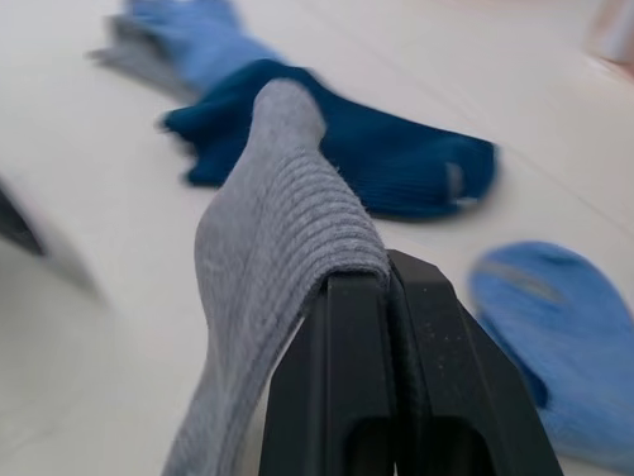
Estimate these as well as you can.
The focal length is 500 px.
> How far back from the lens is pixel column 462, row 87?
34.7 cm.
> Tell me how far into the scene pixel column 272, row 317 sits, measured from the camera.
9.1 cm.
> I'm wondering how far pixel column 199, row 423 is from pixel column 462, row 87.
28.7 cm.
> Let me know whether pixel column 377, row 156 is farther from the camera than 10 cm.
Yes.
